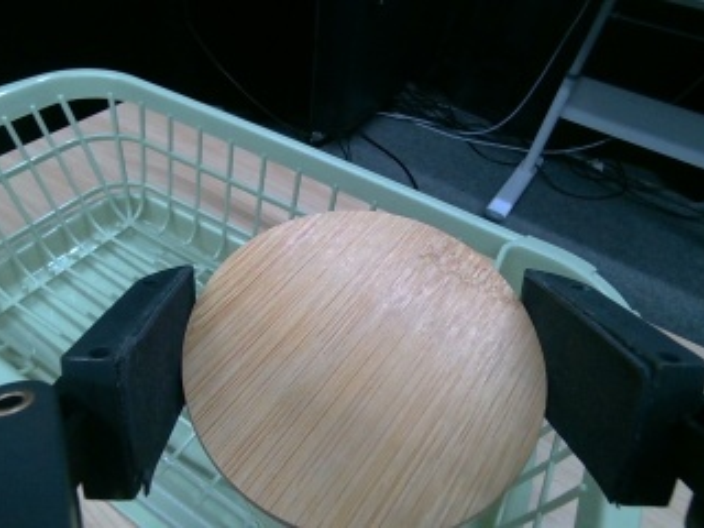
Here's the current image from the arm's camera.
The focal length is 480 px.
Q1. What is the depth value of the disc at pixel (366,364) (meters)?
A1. 0.080

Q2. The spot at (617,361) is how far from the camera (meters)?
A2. 0.070

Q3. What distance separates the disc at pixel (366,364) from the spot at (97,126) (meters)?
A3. 0.623

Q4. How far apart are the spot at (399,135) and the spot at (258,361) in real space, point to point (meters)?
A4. 1.942

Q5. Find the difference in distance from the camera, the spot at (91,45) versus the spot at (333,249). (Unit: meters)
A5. 0.999

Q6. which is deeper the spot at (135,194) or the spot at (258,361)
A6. spot at (135,194)

